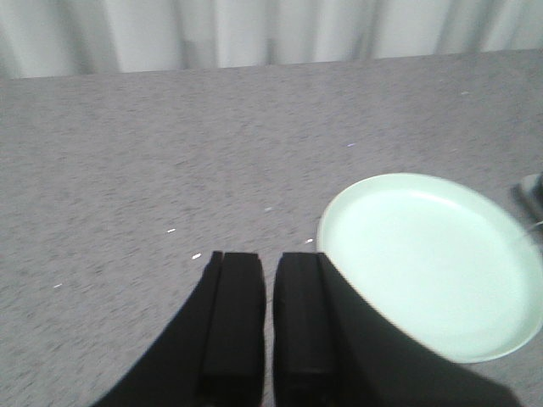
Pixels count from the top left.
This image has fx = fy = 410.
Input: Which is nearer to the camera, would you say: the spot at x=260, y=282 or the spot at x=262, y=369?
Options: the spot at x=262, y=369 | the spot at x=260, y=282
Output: the spot at x=262, y=369
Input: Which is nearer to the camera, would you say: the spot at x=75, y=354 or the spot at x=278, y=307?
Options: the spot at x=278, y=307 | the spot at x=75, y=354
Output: the spot at x=278, y=307
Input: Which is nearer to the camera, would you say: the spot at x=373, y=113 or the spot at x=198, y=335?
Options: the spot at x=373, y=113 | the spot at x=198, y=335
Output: the spot at x=198, y=335
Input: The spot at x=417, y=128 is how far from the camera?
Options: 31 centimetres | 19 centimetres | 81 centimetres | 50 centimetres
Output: 50 centimetres
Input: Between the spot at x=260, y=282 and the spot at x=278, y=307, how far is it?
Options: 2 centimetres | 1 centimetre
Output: 1 centimetre
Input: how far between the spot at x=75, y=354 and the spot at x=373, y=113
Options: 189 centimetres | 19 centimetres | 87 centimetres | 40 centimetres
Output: 40 centimetres
